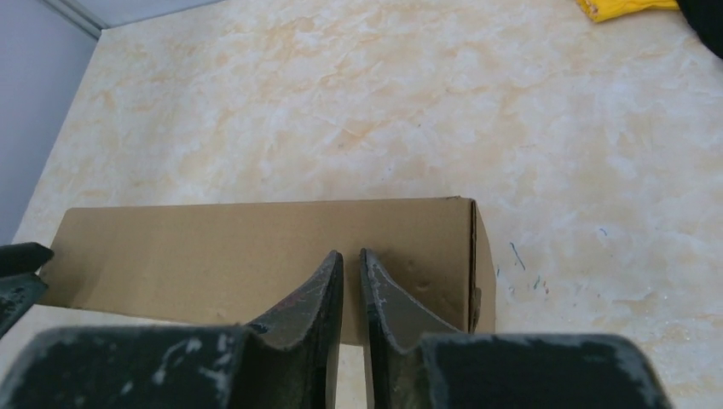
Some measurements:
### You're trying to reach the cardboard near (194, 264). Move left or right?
left

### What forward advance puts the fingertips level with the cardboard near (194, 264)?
0.016 m

